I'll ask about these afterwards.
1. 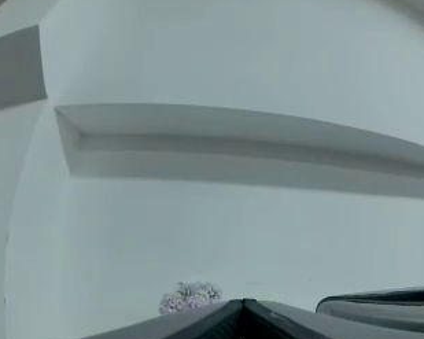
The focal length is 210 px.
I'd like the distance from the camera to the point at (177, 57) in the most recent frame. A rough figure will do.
57cm
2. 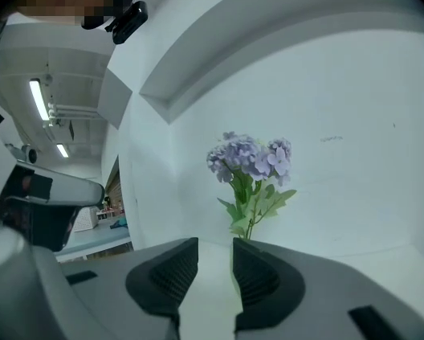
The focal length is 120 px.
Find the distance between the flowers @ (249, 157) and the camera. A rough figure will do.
15cm
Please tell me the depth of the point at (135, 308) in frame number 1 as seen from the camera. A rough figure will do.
46cm
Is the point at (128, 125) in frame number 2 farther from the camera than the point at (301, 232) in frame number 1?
no
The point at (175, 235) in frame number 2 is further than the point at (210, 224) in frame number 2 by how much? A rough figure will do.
7cm
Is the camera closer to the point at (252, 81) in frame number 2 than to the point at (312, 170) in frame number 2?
no
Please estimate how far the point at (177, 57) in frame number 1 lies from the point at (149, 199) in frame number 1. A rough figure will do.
41cm
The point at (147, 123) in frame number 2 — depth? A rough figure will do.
51cm
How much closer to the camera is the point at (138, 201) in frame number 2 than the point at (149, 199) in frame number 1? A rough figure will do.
16cm
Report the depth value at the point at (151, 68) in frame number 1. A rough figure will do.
56cm
